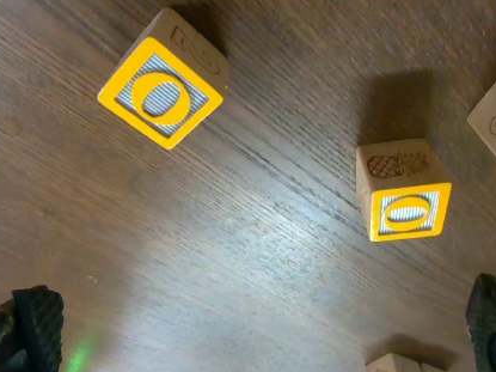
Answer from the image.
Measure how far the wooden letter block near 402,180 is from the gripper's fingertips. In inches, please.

3.4 inches.

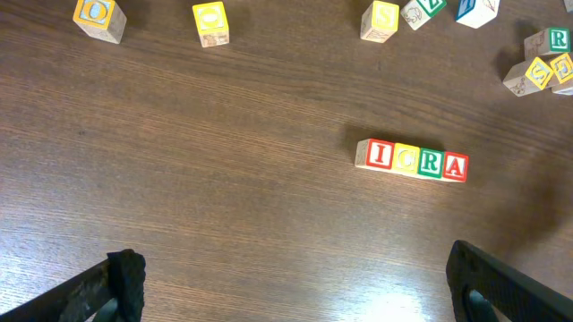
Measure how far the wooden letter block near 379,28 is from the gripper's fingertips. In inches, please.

11.9 inches.

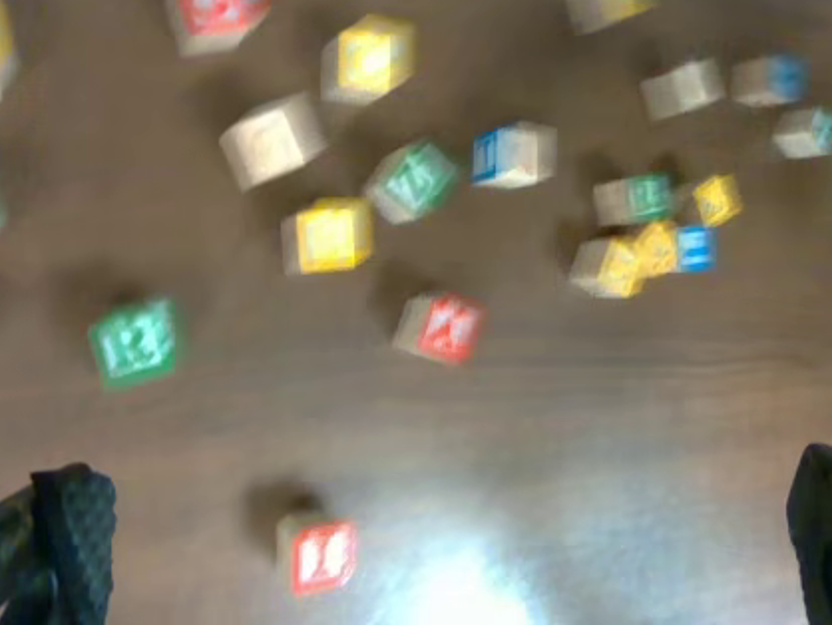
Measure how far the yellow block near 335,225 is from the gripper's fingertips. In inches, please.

10.0 inches.

